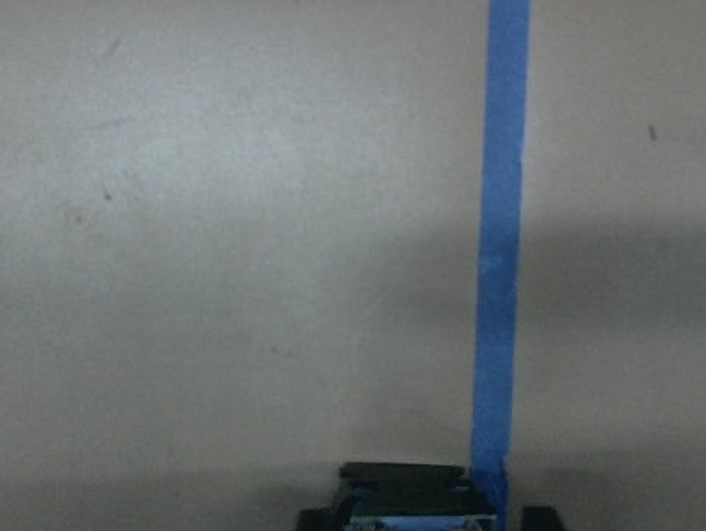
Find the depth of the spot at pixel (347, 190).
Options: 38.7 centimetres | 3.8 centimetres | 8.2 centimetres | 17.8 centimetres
17.8 centimetres
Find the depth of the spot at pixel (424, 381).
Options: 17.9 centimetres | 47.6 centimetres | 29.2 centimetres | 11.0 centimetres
17.9 centimetres
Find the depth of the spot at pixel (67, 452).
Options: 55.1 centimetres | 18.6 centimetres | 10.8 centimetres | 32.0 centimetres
18.6 centimetres
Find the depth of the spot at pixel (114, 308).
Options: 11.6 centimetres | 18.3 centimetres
18.3 centimetres
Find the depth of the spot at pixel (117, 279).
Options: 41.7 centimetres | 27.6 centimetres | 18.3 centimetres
18.3 centimetres
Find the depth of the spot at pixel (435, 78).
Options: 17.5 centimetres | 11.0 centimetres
17.5 centimetres
